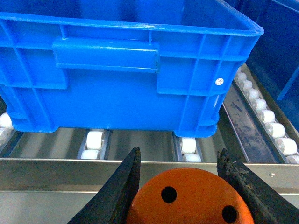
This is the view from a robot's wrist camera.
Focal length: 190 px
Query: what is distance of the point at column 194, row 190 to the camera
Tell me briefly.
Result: 2.6 in.
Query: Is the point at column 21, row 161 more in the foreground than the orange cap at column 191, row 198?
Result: no
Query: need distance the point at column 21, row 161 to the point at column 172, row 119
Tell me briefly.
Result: About 7.8 in apart.
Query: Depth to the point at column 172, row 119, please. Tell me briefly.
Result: The camera is 10.3 in from the point at column 172, row 119.
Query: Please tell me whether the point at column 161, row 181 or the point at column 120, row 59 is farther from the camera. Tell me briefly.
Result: The more distant is the point at column 120, row 59.
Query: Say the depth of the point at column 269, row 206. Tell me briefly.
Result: I'd say 2.4 in.
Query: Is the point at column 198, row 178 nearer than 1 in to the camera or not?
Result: no
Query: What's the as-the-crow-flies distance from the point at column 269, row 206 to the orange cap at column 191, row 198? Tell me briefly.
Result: Around 1.0 in.
